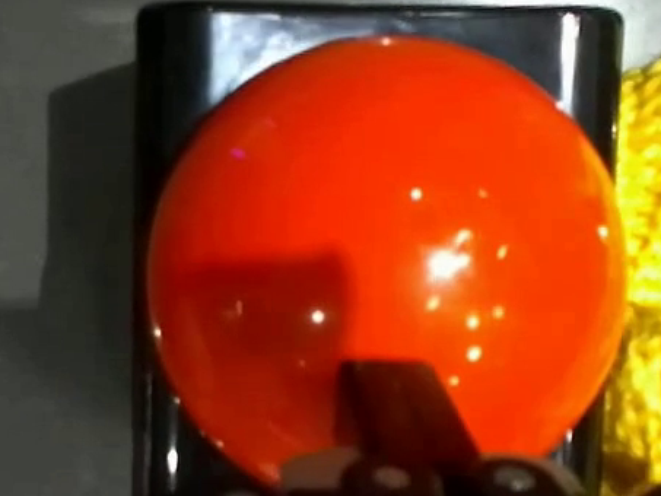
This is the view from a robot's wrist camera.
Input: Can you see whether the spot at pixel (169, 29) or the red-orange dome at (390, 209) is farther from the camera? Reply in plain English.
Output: That would be the spot at pixel (169, 29).
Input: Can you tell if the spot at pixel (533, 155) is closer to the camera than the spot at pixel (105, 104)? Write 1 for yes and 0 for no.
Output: 1
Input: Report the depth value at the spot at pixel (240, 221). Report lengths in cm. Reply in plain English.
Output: Somewhere near 17.9 centimetres.
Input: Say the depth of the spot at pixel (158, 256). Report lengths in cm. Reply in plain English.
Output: Somewhere near 19.0 centimetres.
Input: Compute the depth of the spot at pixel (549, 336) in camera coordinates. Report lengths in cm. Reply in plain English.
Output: That's 18.2 centimetres.
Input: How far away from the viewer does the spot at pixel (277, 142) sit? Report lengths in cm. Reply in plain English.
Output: It's roughly 18.1 centimetres from the lens.
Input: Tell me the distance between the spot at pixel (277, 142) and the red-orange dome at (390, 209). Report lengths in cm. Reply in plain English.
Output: I get 2.3 centimetres.
